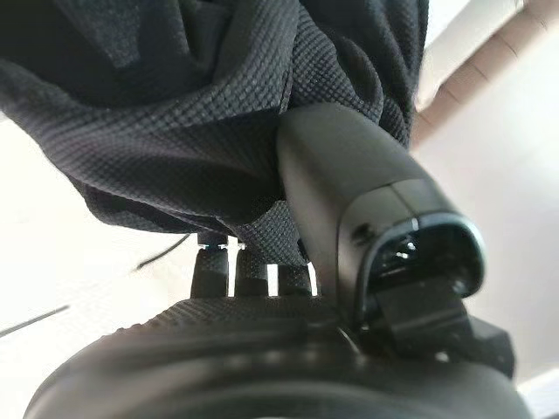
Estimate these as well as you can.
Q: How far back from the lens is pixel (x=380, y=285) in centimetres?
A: about 5.9 cm
